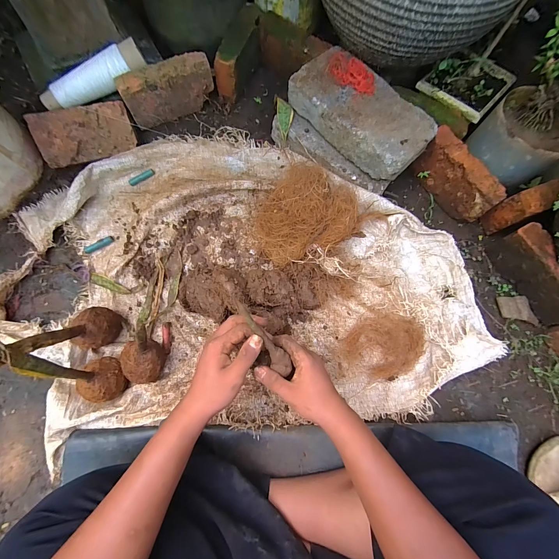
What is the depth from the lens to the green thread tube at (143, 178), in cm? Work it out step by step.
Edges: (129, 184), (154, 170)
True span parallel to the image plane ~ 6.4 cm
Apparent span = sqrt((154 - 129)**2 + (184 - 170)**2) = 29 px
Focal length ~ 270 px
Distance from the camera = focal length * true span / apparent span = 270 * 6.4 / 29 = 59.6 cm
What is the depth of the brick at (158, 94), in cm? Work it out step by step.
Edges: (125, 105), (212, 75)
True span parallel to the image plane ~ 20.5 cm
Apparent span = sqrt((212 - 125)**2 + (105 - 75)**2) = 92 px
Distance from the camera = focal length * true span / apparent span = 270 * 20.5 / 92 = 60.2 cm
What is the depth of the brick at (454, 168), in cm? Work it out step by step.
Edges: (438, 128), (503, 199)
True span parallel to the image plane ~ 20.8 cm
Apparent span = sqrt((503 - 438)**2 + (199 - 128)**2) = 96 px
Distance from the camera = focal length * true span / apparent span = 270 * 20.8 / 96 = 58.5 cm
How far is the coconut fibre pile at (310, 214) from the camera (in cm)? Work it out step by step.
Edges: (344, 184), (277, 265)
True span parallel to the image plane ~ 21.8 cm
Apparent span = sqrt((344 - 277)**2 + (265 - 184)**2) = 105 px
Distance from the camera = focal length * true span / apparent span = 270 * 21.8 / 105 = 56.1 cm
